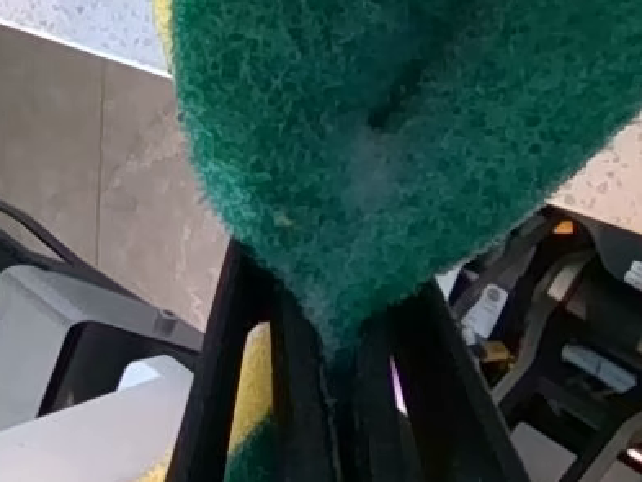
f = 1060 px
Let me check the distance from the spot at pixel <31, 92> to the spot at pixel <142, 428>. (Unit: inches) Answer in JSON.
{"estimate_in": 58.0}
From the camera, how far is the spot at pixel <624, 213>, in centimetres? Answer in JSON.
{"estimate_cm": 33.2}
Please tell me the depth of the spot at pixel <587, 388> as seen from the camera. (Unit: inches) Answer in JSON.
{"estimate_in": 41.3}
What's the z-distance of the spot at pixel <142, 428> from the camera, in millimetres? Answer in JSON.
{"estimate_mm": 421}
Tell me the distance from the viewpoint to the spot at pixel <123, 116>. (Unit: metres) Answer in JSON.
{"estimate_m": 1.678}
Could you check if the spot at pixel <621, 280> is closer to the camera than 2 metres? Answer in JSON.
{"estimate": true}
